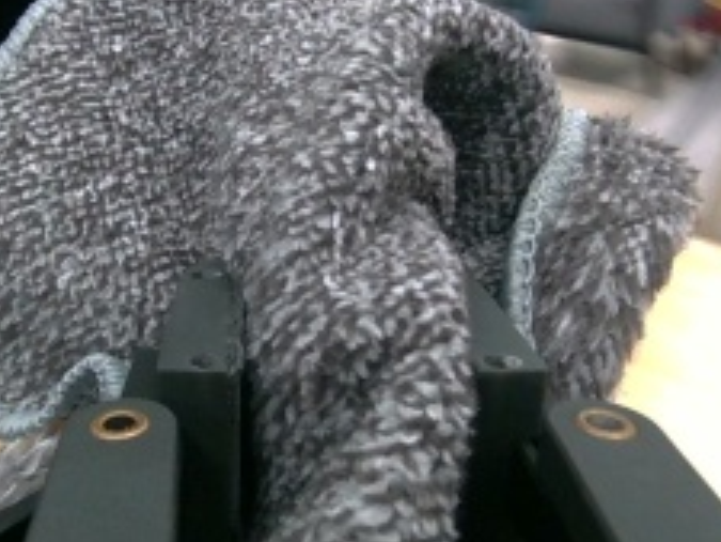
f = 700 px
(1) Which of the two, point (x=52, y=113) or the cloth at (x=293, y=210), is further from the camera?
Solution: That's point (x=52, y=113).
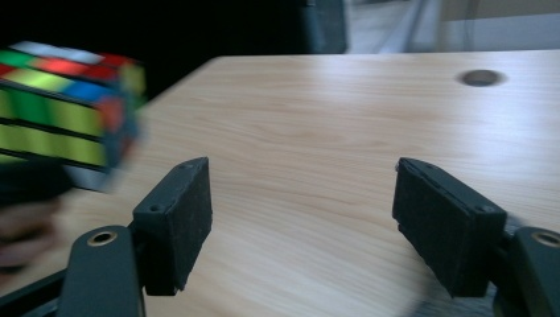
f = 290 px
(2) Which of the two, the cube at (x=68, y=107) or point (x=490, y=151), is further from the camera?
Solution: That's point (x=490, y=151).
